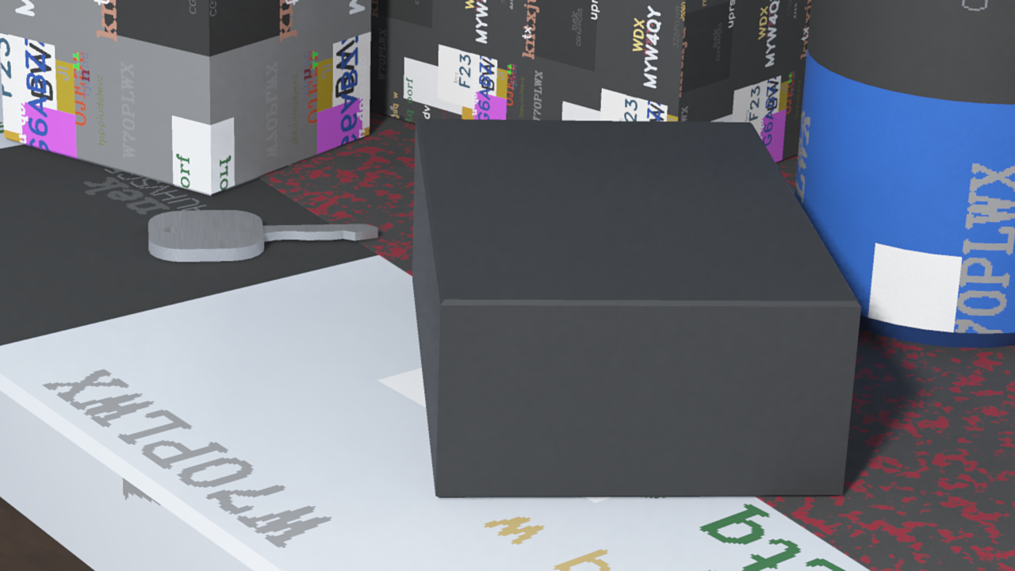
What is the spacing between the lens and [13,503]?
484 mm

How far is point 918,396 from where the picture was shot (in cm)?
48.5

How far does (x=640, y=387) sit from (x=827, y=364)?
0.116 ft

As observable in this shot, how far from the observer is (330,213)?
0.580 meters

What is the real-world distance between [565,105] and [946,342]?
0.145m

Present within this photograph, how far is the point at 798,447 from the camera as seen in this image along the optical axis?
0.434 m

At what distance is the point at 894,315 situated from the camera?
50.6cm

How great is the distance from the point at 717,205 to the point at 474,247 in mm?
58

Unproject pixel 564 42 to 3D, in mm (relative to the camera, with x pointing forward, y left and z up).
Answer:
(607, -15, 64)

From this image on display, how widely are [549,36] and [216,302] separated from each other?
13.7 centimetres

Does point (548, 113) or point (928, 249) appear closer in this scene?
point (928, 249)

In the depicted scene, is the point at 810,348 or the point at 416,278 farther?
the point at 416,278

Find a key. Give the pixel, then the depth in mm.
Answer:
[232,235], 554 mm

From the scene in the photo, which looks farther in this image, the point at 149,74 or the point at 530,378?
the point at 149,74

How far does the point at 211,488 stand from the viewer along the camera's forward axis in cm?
43.4

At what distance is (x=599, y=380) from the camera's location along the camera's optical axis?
425mm

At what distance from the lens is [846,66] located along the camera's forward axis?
0.499 meters

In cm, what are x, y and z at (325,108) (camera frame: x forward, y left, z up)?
(62.1, 4.9, 4.8)
